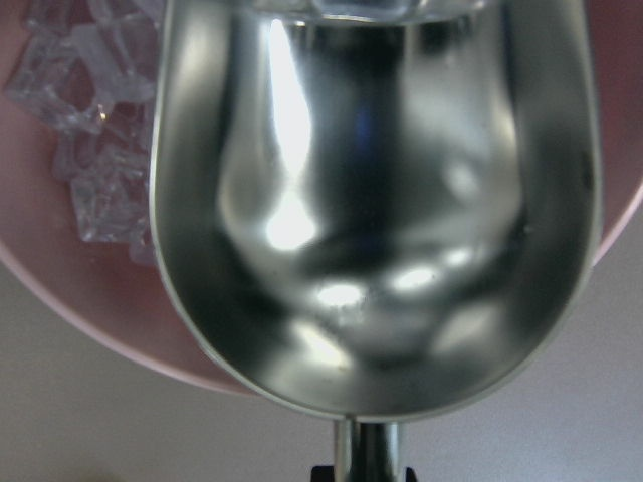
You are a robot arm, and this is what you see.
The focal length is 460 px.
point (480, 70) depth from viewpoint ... 12.9 centimeters
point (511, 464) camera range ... 27.9 centimeters
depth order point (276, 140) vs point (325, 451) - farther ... point (325, 451)
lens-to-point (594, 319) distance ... 25.4 centimeters
